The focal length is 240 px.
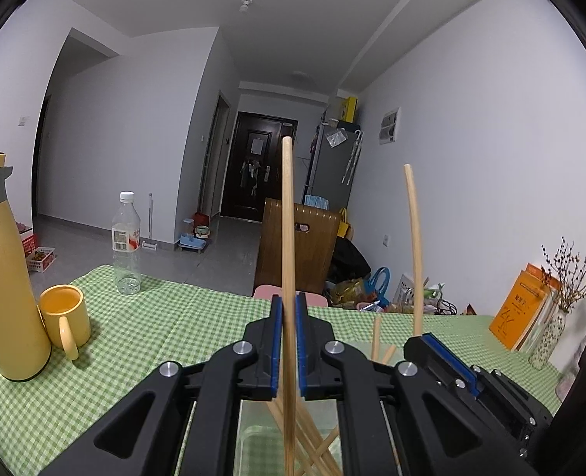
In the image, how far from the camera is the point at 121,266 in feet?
1.36

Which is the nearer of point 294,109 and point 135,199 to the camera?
point 135,199

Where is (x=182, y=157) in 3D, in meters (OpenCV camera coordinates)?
(-1.164, -0.858, 2.234)

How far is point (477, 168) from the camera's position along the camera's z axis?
35.65 inches

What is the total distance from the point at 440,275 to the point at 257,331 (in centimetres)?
133.5

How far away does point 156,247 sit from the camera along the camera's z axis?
2.41 m

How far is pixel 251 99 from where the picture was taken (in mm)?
4043

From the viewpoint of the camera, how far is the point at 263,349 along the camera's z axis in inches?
3.18

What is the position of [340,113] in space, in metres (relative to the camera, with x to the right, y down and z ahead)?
(0.702, -1.831, 3.120)

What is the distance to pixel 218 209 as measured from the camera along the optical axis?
4477 millimetres

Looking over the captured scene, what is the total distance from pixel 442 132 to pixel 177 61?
8.846 ft

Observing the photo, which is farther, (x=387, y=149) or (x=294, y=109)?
(x=294, y=109)

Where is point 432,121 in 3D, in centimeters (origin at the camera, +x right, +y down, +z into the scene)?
(96.8, -81.1, 130.8)

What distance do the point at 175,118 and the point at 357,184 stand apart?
2.21 m

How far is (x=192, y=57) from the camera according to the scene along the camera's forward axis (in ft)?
6.29

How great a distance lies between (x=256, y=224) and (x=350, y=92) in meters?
2.86

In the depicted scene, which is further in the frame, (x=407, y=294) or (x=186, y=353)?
(x=407, y=294)

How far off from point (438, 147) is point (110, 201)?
3.29 metres

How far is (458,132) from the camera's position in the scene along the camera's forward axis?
1045mm

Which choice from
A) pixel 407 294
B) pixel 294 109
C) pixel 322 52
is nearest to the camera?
pixel 407 294

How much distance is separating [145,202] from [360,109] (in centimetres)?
303.1

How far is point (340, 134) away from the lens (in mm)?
2749

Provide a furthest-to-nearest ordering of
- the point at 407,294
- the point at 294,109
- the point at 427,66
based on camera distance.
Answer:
1. the point at 294,109
2. the point at 427,66
3. the point at 407,294
